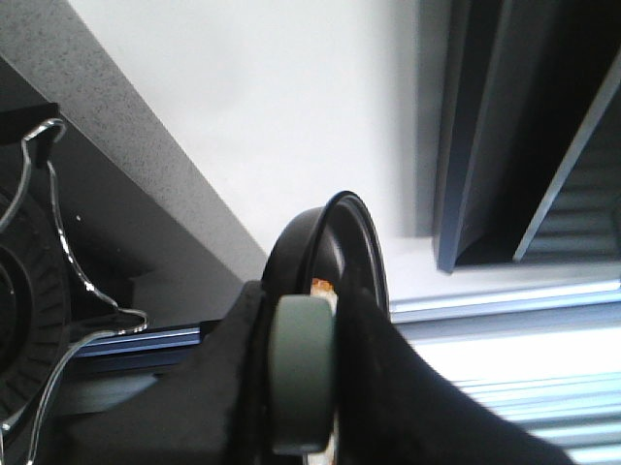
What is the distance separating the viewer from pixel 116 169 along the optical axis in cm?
43.9

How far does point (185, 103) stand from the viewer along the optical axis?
1.696 feet

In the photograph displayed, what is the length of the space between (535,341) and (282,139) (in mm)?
965

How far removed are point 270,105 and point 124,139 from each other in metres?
0.154

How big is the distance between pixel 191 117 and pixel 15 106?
230 mm

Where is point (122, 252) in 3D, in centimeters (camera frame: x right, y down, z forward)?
(-17.0, 3.7, 43.0)

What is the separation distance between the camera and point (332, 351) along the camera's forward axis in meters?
0.097

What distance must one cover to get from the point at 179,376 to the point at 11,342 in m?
0.236

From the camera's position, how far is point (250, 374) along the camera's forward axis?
80 mm

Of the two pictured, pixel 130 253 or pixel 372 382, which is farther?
pixel 130 253

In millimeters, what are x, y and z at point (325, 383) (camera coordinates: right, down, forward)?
(3, 34, 93)

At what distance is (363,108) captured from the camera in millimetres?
528

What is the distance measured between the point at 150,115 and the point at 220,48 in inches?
5.04

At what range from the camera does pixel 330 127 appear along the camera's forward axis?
558mm

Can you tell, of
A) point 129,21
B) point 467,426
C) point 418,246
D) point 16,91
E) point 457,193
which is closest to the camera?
point 467,426

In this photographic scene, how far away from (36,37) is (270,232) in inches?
20.84

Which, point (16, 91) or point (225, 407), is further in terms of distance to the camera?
point (16, 91)

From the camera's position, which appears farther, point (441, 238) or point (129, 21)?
point (441, 238)

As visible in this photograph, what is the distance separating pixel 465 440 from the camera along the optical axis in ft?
0.199

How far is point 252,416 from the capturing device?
7.8 centimetres

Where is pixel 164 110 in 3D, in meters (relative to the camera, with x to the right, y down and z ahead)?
(-0.163, -0.111, 0.529)

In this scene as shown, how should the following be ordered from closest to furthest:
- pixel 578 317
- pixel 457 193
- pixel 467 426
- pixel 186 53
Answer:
pixel 467 426
pixel 186 53
pixel 457 193
pixel 578 317

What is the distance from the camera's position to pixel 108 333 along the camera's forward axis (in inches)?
11.55
